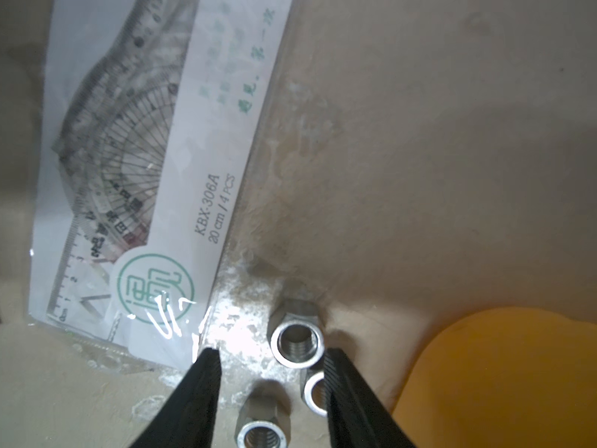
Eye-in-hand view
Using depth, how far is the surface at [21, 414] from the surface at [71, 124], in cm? That's roughly 15.2 cm.
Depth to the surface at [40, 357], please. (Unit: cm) The surface at [40, 357] sits about 11.5 cm away.
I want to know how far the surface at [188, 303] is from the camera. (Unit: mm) Estimated at 109 mm.
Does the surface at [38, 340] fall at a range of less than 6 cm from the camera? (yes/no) No
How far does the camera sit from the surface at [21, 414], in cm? 12.2 cm, roughly.
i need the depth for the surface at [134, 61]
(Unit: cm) The depth is 8.4 cm.
